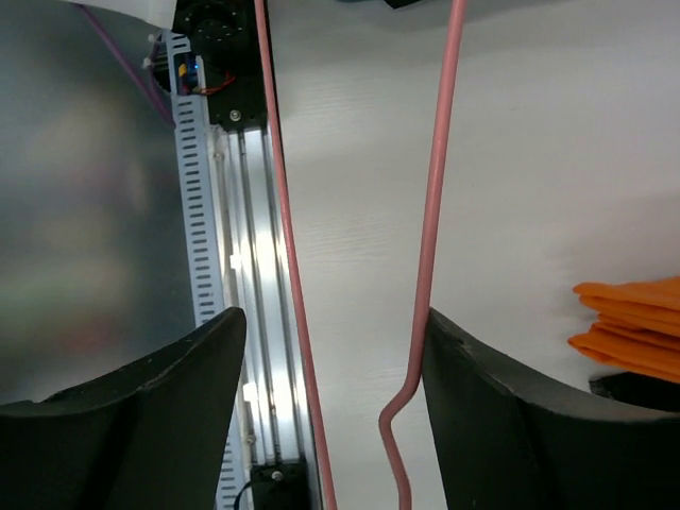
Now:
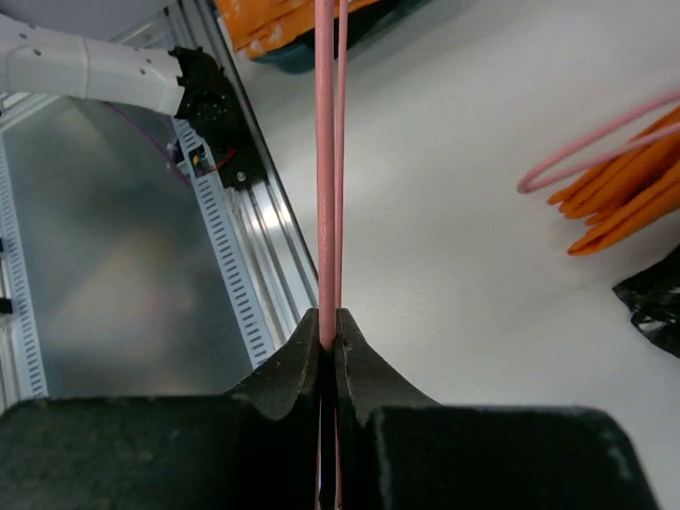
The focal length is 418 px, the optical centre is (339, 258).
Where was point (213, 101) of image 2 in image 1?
[222, 20]
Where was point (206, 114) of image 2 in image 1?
[210, 33]
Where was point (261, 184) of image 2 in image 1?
[257, 132]
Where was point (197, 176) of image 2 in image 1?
[179, 94]
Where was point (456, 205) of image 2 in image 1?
[470, 240]
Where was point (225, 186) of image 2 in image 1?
[212, 121]
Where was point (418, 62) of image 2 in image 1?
[490, 46]
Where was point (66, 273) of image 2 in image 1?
out of view
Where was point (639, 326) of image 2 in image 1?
hidden
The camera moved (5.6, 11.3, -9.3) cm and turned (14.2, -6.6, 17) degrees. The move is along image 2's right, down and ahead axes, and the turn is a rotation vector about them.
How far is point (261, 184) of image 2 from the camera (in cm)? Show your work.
Same point in image 1: (257, 132)
Lens distortion: small
Without the rotation = (257, 132) rotated by (-14.2, 6.6, -17) degrees = (291, 260)
Parallax in y = 260 − 184 = 76 px
Pixels from centre = 260 − 258 = 2 px
Depth = (focal length × move down − pixels from centre × move ahead) ÷ parallax = (418 × 11.3 − 2 × (-9.3)) ÷ 76 = (4723.4 − (-18.6)) ÷ 76 = 4742 ÷ 76 = 62.4 cm
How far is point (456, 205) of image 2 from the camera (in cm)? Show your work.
Same point in image 1: (470, 240)
Lens distortion: small
Without the rotation = (470, 240) rotated by (-14.2, 6.6, -17) degrees = (530, 297)
Parallax in y = 297 − 205 = 92 px
Pixels from centre = 297 − 258 = 39 px
Depth = (focal length × move down − pixels from centre × move ahead) ÷ parallax = (418 × 11.3 − 39 × (-9.3)) ÷ 92 = (4723.4 − (-362.7)) ÷ 92 = 5086.1 ÷ 92 = 55.3 cm
